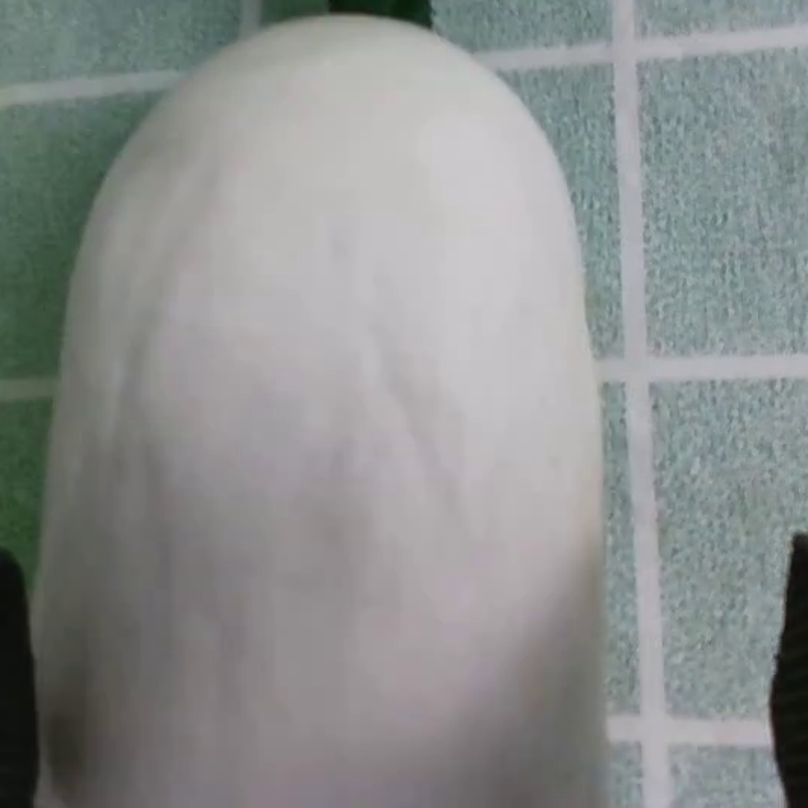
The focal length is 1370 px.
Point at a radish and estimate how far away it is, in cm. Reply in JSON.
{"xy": [320, 585], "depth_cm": 11.2}
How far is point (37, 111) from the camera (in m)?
0.181
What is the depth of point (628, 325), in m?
0.159
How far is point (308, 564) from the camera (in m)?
0.112
